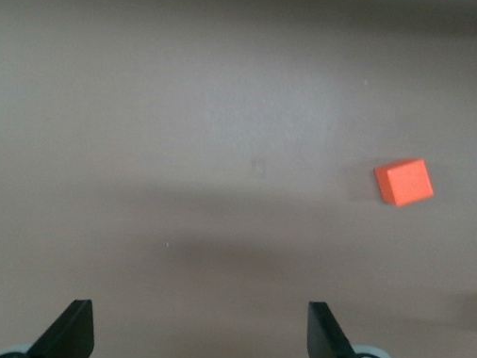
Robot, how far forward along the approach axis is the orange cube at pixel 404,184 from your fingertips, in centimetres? 30.7 cm from the fingertips.
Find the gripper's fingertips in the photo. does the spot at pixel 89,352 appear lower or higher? In the photo, the spot at pixel 89,352 appears lower than the gripper's fingertips.
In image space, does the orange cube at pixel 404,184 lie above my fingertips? Yes.
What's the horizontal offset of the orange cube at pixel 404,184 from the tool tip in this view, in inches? Around 9.5 in right.
